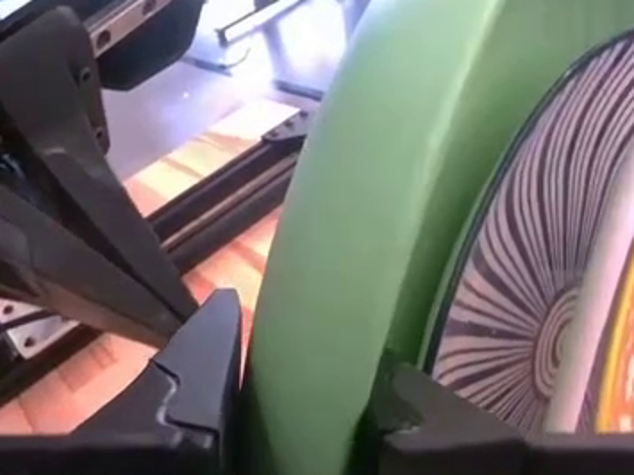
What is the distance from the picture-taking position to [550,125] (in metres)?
0.117

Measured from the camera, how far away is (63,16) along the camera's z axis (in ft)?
0.409

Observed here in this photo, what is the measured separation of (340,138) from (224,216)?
420 millimetres

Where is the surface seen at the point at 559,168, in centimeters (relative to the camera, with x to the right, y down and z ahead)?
(4.6, -1.4, 12.1)

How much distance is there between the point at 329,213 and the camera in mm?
73

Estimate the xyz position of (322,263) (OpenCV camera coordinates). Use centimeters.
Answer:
(0.0, 0.3, 7.3)

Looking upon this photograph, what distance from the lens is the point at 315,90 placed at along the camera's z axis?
2.602 meters

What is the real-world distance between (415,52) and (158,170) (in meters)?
0.560

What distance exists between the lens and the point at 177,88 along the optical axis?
9.992 ft

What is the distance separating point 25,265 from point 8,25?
0.059 meters

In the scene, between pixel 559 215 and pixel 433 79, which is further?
pixel 559 215

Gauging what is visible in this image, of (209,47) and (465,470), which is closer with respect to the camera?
(465,470)

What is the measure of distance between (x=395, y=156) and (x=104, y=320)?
80 millimetres

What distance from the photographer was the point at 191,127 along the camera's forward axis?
8.548 feet

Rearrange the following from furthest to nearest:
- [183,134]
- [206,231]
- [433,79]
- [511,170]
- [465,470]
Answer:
[183,134]
[206,231]
[511,170]
[433,79]
[465,470]

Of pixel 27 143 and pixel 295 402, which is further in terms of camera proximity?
pixel 27 143

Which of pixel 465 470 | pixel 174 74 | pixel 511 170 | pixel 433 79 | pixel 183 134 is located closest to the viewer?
pixel 465 470

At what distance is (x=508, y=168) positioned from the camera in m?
0.111

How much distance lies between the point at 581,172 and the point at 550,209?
12mm

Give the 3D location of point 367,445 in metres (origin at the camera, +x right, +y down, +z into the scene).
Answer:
(0.005, 0.022, 0.065)

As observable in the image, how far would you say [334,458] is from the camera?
0.070m

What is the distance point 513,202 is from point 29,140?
10.0 centimetres

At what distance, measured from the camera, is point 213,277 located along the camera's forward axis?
0.450 meters
